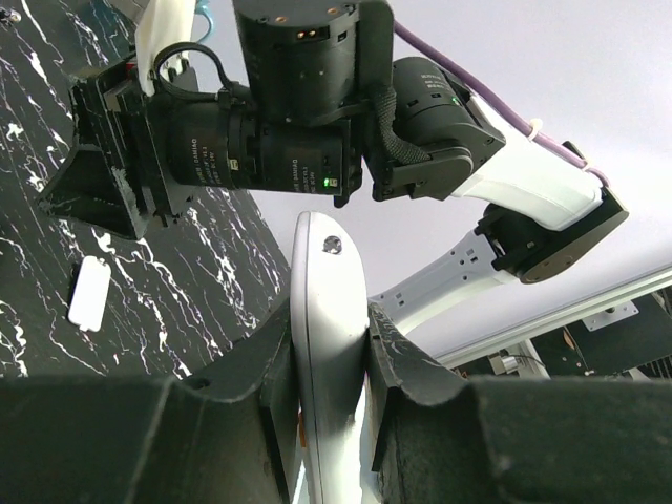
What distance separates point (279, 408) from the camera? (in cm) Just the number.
8.7
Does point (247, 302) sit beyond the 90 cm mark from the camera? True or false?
false
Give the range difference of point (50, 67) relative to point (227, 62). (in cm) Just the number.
-38.8
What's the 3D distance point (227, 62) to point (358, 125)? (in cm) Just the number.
66.9
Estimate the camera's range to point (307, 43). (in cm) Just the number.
17.1
